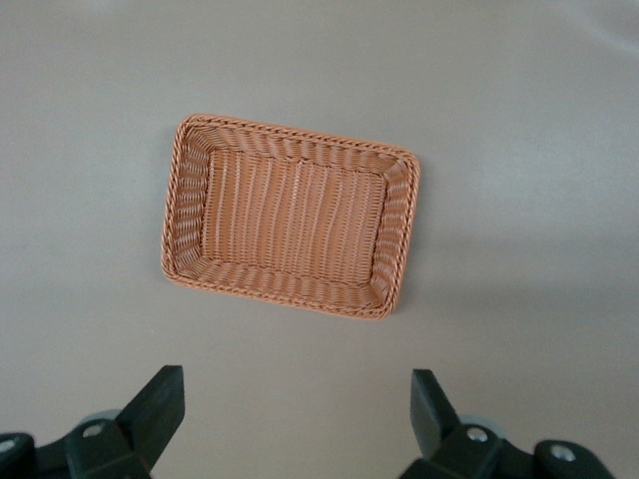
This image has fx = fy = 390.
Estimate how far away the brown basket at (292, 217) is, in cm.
55.1
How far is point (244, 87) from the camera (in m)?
0.586
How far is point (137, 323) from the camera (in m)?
0.633
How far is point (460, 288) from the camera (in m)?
0.606
